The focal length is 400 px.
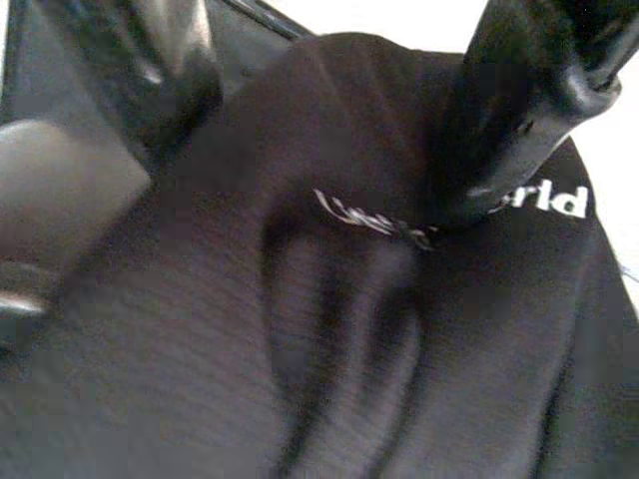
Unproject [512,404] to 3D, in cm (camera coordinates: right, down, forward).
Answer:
(3.8, 3.1, 7.6)

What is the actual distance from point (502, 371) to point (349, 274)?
3.7 cm

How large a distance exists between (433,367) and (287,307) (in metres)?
0.028

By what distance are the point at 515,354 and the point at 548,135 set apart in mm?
43

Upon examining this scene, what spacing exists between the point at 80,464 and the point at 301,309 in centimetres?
4.4

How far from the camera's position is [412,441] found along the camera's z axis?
6.7cm

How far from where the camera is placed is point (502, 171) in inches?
2.86

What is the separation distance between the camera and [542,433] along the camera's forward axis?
8.2 centimetres

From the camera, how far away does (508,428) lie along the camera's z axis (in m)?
0.075

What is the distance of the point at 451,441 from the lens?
0.071 metres

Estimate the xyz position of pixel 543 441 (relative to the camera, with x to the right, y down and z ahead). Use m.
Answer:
(0.048, 0.041, 0.083)

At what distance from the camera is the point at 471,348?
74mm

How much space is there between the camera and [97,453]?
65mm

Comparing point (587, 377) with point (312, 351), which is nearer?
point (312, 351)

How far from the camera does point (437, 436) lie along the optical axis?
0.069 meters

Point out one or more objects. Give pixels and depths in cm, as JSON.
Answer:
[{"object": "black garment", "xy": [330, 359], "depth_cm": 6.1}]

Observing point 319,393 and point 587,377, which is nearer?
point 319,393
